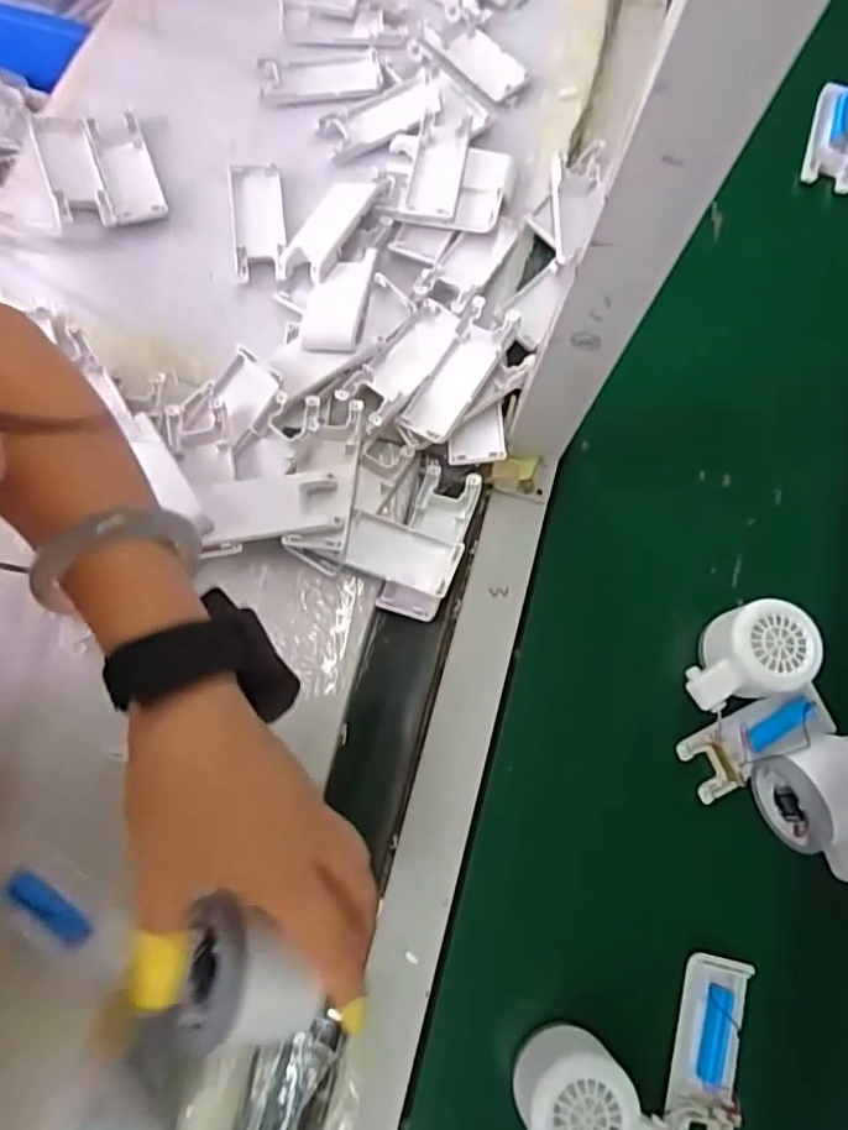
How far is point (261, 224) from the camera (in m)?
0.53
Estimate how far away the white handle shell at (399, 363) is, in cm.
49.8
